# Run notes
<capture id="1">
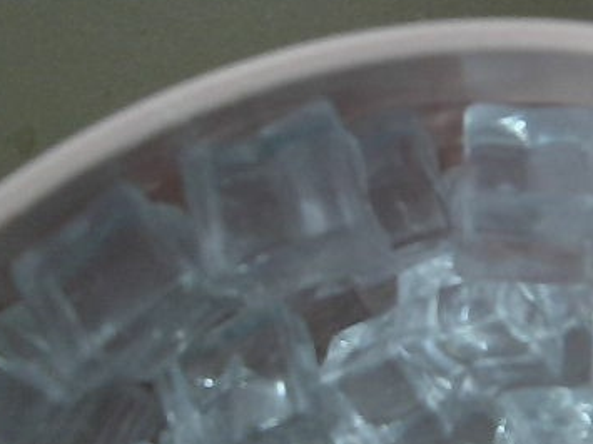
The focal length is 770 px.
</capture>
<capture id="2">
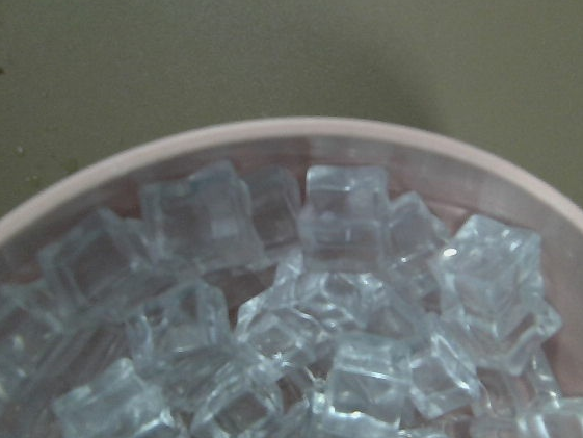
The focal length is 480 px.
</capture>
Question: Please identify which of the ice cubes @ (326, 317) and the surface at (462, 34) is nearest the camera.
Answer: The ice cubes @ (326, 317).

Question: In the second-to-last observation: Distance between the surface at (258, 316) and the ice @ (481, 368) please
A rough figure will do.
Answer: Roughly 4 cm in a straight line.

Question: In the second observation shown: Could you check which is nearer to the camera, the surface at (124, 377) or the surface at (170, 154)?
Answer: The surface at (170, 154) is in front.

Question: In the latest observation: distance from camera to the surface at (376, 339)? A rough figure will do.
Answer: 14 cm or so.

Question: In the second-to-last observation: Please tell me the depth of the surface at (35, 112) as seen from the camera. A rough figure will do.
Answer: Roughly 18 cm from the viewpoint.

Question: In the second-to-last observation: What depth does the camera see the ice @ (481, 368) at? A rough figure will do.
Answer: Its depth is about 14 cm.

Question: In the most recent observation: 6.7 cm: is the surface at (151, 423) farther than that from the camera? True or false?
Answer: true

